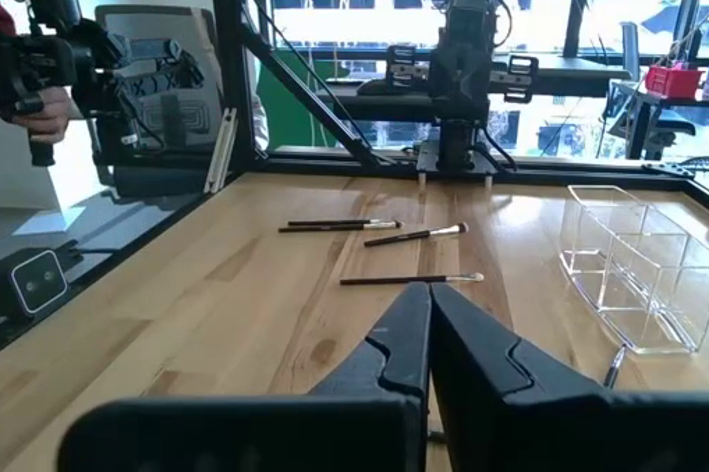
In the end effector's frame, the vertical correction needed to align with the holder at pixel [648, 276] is 16.0 cm down.
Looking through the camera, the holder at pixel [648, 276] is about 46.4 cm away.
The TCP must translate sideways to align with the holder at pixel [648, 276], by 25.2 cm right.
